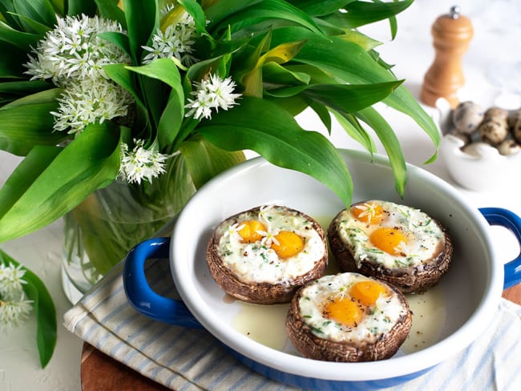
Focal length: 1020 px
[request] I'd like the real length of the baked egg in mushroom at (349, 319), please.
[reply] approximately 82 mm
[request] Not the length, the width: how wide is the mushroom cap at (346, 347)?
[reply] approximately 76 mm
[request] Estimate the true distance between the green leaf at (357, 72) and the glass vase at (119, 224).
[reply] approximately 216 mm
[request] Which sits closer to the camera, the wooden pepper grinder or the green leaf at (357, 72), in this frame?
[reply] the green leaf
